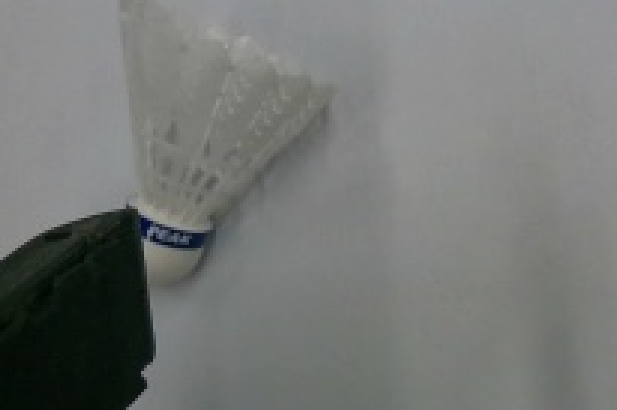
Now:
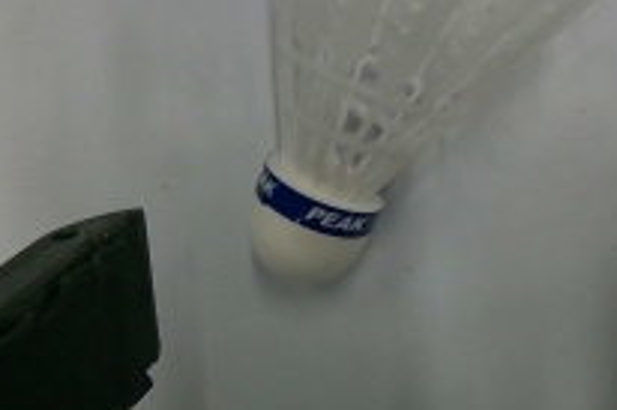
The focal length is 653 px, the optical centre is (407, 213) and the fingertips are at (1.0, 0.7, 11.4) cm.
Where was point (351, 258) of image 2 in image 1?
[191, 266]
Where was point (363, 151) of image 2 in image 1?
[203, 194]
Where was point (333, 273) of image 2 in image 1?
[178, 277]
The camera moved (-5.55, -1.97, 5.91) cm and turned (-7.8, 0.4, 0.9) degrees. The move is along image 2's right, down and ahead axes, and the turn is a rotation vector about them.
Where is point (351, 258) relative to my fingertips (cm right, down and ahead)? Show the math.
Same point in image 1: (191, 266)
Lens distortion: small
With the camera's turn undone = (191, 266) rotated by (7.8, -0.4, -0.9) degrees = (187, 180)
Disparity in x = 187 - 351 = -164 px
Pixels from centre = 187 - 407 = -220 px
Depth = (focal length * move right - pixels from centre * move ahead) / disparity = (653 * (-5.55) - (-220) * 5.91) / (-164) = (-3624.15 - (-1300.2)) / (-164) = -2323.95 / (-164) = 14.2 cm
Right of the camera = (x - centre x) * depth / focal length = (351 - 407) * 14.2 / 653 = -1.2 cm
Down from the camera = (y - centre y) * depth / focal length = (258 - 213) * 14.2 / 653 = 1.0 cm
Offset = (right, down, depth) - fingertips = (-1.2, 1.0, 14.2) - (1.0, 0.7, 11.4) = (-2.2, 0.3, 2.8) cm
Between the fingers? no
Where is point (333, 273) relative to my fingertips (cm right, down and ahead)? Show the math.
Same point in image 1: (178, 277)
Lens distortion: small
With the camera's turn undone = (178, 277) rotated by (7.8, -0.4, -0.9) degrees = (174, 192)
Disparity in x = 174 - 333 = -159 px
Pixels from centre = 174 - 407 = -233 px
Depth = (focal length * move right - pixels from centre * move ahead) / disparity = (653 * (-5.55) - (-233) * 5.91) / (-159) = (-3624.15 - (-1377.03)) / (-159) = -2247.12 / (-159) = 14.1 cm
Right of the camera = (x - centre x) * depth / focal length = (333 - 407) * 14.1 / 653 = -1.6 cm
Down from the camera = (y - centre y) * depth / focal length = (273 - 213) * 14.1 / 653 = 1.3 cm
Offset = (right, down, depth) - fingertips = (-1.6, 1.3, 14.1) - (1.0, 0.7, 11.4) = (-2.6, 0.6, 2.7) cm
Between the fingers? no
